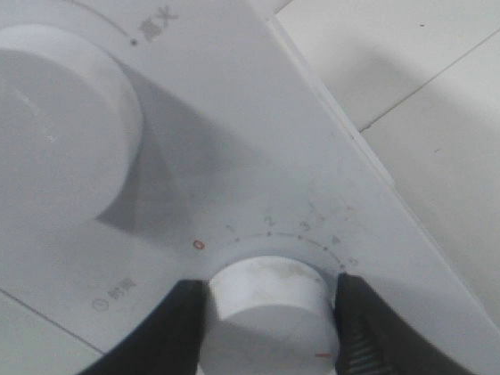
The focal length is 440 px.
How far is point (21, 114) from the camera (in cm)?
8.1
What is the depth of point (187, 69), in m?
0.094
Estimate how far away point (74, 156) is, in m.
0.085
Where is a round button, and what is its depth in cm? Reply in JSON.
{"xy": [62, 118], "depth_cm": 8.2}
